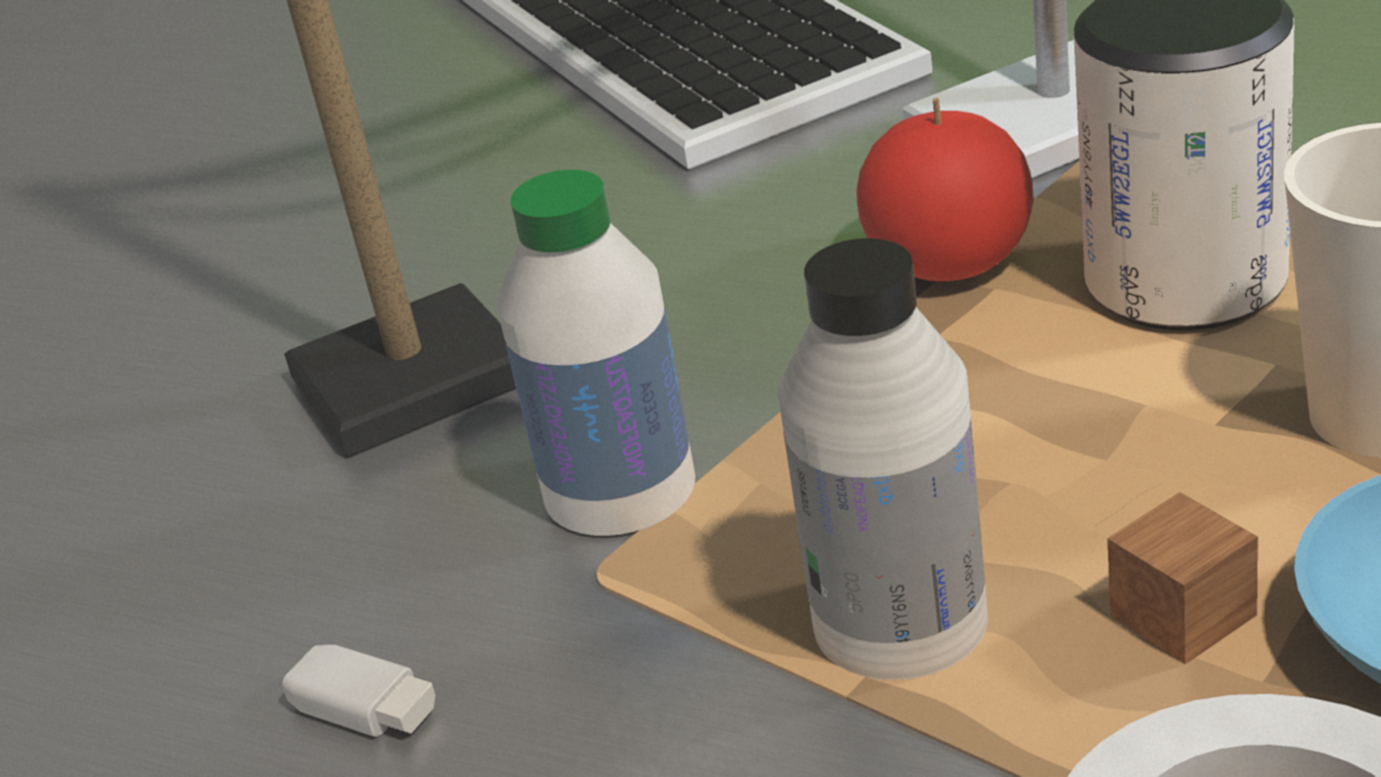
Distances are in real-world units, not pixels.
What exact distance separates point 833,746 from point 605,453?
5.20 inches

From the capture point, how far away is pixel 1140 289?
72.1cm

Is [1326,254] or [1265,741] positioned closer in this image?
[1265,741]

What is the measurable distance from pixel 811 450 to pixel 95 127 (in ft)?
1.928

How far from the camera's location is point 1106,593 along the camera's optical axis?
619 millimetres

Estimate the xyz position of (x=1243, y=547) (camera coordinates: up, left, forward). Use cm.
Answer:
(-4.6, -16.0, 58.2)

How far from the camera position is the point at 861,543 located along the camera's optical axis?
22.55 inches

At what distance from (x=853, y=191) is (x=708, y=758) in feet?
1.087

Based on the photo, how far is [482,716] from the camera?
2.025ft

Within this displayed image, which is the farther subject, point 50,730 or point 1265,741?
point 50,730

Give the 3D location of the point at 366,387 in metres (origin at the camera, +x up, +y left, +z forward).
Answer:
(0.001, 0.122, 0.753)

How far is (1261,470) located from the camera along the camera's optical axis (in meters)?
0.656

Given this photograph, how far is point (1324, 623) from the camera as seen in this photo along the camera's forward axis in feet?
1.828

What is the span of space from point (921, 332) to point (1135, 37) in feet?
0.606

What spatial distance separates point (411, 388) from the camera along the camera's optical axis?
748 millimetres

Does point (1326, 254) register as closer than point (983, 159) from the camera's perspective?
Yes

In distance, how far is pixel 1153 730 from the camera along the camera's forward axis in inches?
21.10
